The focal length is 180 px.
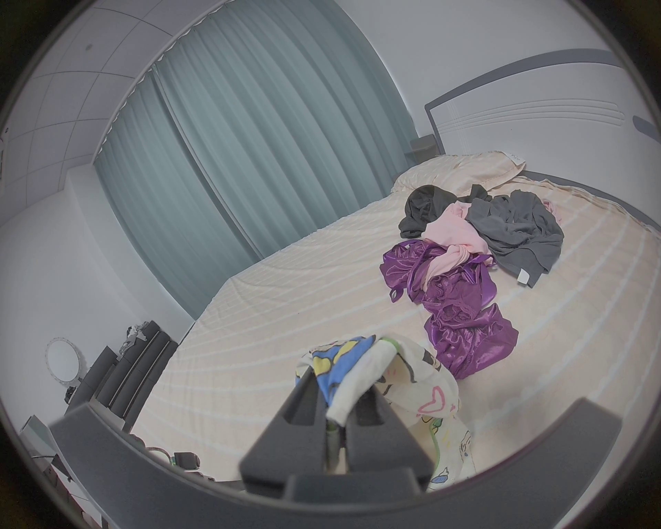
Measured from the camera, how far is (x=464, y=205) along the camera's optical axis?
0.421m

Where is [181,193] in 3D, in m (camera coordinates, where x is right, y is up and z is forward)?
(-1.418, 0.686, 1.326)

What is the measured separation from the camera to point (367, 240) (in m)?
0.709

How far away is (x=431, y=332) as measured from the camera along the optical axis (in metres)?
0.266

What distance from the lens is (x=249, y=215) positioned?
146.6 centimetres

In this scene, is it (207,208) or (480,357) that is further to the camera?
(207,208)

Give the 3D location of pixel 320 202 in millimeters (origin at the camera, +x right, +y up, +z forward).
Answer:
(-75, 514, 1423)

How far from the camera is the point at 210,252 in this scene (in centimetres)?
162.3

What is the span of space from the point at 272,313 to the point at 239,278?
2.595 ft

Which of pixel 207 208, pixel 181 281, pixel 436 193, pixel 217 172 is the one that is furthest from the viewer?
pixel 181 281

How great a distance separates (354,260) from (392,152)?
124.1 cm

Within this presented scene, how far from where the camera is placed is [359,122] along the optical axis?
115.7cm

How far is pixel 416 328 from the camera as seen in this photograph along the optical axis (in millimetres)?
306

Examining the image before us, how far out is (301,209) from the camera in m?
1.452

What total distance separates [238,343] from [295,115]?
150.6 centimetres

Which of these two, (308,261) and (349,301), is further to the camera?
(308,261)

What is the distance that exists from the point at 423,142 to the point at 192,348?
1984 millimetres

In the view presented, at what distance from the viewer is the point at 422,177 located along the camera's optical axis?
0.772 m

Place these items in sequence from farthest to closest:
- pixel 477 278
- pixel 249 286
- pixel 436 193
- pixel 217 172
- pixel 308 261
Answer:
1. pixel 217 172
2. pixel 249 286
3. pixel 308 261
4. pixel 436 193
5. pixel 477 278

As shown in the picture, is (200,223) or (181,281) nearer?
(200,223)

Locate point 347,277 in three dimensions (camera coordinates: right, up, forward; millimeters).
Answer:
(55, -41, 564)

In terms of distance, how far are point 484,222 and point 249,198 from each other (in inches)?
61.72

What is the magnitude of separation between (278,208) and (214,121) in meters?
0.970
